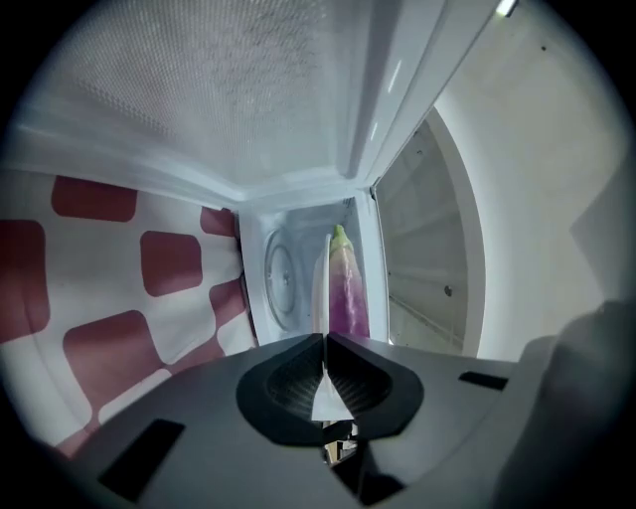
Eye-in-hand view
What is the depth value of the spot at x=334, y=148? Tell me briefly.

13.0 centimetres.

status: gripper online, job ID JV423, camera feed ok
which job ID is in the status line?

The job ID is JV423.

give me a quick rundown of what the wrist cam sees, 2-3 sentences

The gripper is in front of an open white box-like appliance that looks like a microwave. A purple eggplant-like item with a green top sits just beyond the jaws, next to a thin white object. There's a red and white patterned cloth on the left and pale surfaces on the right.

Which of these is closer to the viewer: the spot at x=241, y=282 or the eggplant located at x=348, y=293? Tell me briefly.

Going with the eggplant located at x=348, y=293.

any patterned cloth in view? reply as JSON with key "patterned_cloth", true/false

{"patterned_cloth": true}

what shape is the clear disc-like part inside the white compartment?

round

